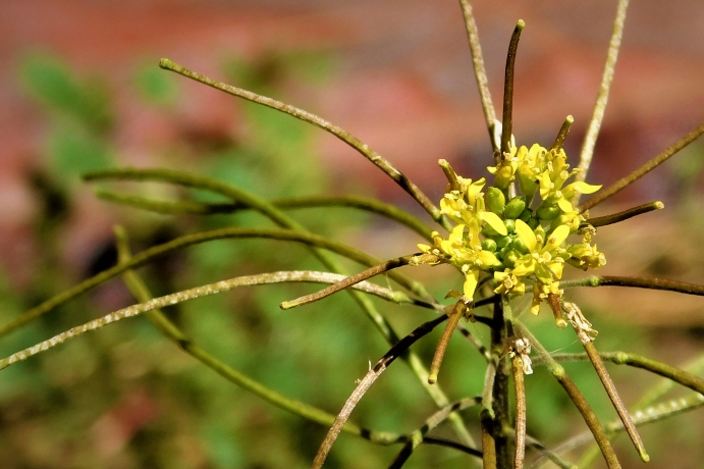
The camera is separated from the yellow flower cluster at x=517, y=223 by 10 cm.
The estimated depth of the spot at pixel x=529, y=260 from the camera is 10 cm.
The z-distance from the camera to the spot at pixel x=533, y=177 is 11 cm.
